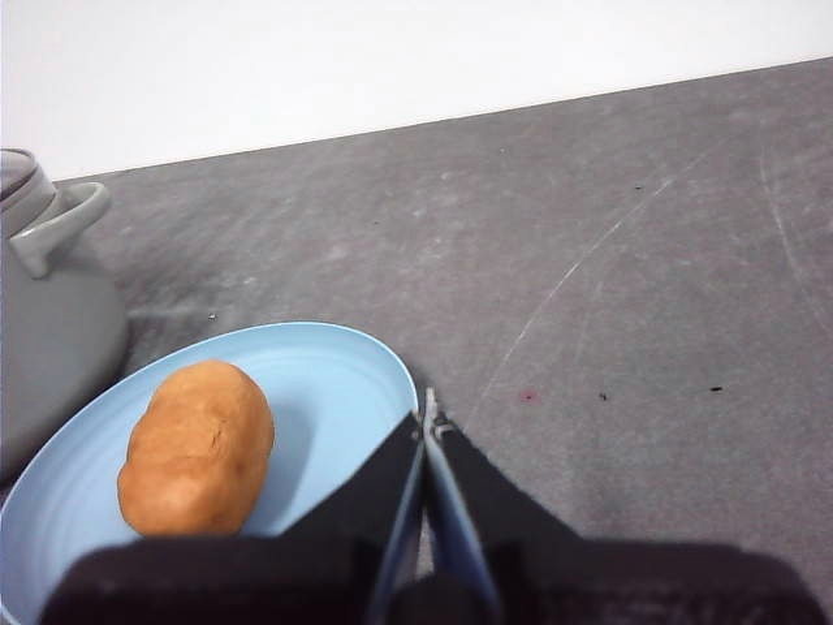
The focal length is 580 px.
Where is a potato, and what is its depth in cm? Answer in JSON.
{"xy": [191, 475], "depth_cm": 23.6}
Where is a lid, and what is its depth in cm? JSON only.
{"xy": [18, 166], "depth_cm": 34.8}
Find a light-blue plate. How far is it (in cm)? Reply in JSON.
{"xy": [340, 391], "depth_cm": 33.3}
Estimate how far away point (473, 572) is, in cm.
7.9
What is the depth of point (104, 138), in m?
0.832
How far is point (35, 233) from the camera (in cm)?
30.2
